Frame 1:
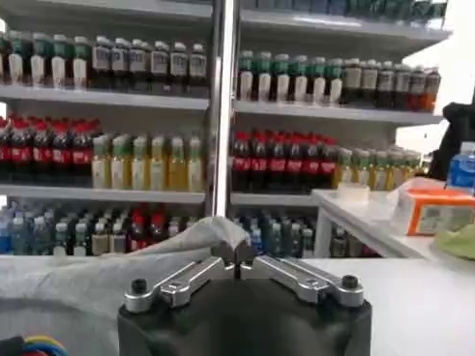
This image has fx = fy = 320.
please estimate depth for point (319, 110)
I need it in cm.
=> 127.4 cm
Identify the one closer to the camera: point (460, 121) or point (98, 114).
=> point (460, 121)
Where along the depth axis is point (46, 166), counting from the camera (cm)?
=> 117.3 cm
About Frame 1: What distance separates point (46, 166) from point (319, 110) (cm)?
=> 107.1 cm
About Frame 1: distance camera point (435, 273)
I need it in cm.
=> 52.1 cm
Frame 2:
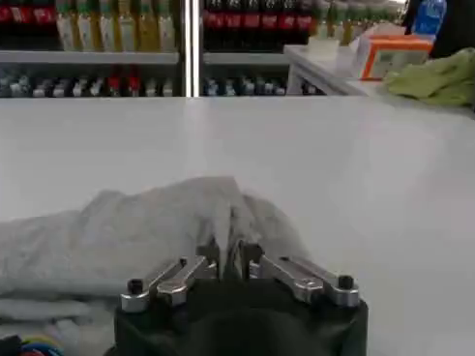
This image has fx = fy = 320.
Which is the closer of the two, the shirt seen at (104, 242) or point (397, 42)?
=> the shirt seen at (104, 242)
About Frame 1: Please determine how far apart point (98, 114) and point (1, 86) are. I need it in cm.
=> 41.9 cm
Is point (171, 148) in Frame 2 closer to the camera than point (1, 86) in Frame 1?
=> yes
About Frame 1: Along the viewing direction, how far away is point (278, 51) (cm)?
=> 152.4 cm
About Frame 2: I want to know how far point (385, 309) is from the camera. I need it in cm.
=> 22.2 cm
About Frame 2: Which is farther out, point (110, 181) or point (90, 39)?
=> point (90, 39)
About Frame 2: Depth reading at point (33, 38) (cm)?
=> 115.2 cm
